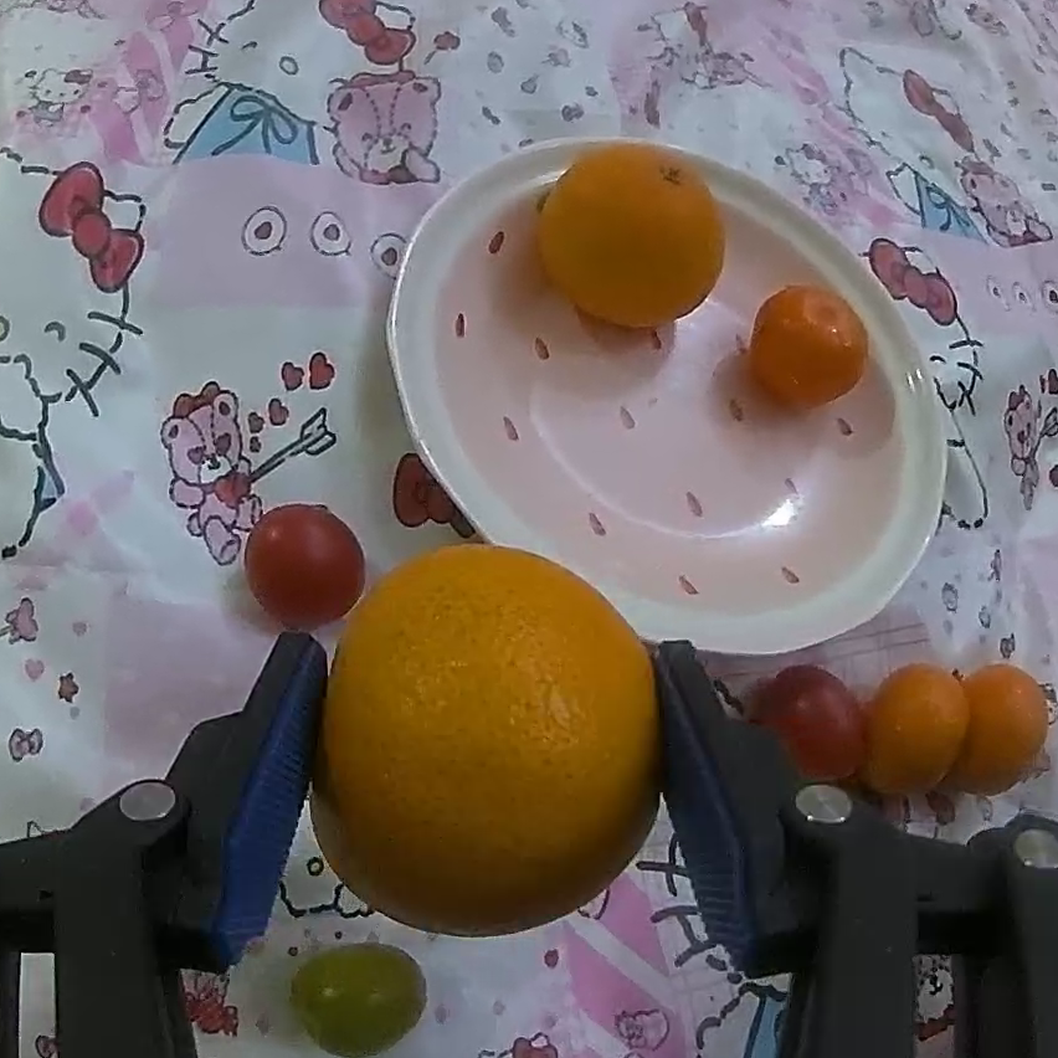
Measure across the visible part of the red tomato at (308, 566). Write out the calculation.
Physical span: about 3.1 cm
Edge pixels: (245, 566), (364, 566)
Span in pixels = 364 - 245 = 119 px
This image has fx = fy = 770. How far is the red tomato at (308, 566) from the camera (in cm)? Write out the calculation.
Depth = focal length * physical span / span in pixels = 770 * 3.1 / 119 = 20.1 cm
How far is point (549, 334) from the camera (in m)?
0.26
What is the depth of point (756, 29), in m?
0.36
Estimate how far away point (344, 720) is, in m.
0.10
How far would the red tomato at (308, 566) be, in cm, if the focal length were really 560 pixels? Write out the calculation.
Depth = focal length * physical span / span in pixels = 560 * 3.1 / 119 = 14.6 cm
